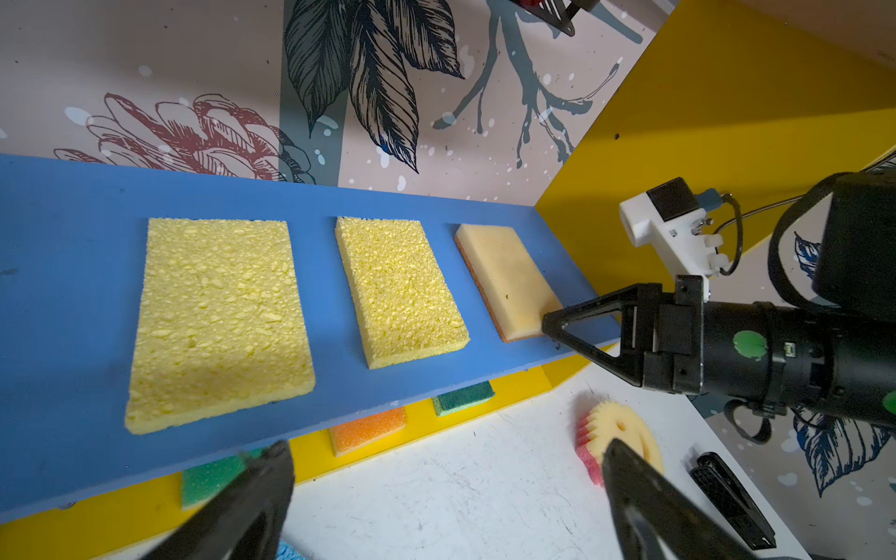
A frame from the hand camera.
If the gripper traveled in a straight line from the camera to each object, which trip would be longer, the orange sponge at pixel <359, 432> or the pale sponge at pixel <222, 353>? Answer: The orange sponge
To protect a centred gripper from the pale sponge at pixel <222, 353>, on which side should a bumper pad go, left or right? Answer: Left
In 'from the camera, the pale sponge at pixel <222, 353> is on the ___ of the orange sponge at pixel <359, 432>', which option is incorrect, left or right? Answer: Right
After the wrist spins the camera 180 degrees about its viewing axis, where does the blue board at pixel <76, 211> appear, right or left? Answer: Right
